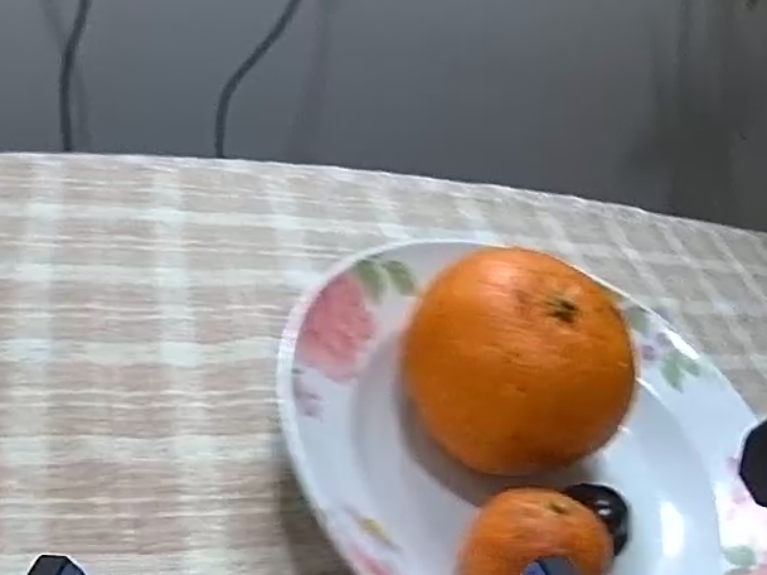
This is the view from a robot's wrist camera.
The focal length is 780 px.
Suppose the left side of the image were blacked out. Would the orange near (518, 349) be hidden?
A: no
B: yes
A
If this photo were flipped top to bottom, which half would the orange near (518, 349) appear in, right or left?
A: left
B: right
B
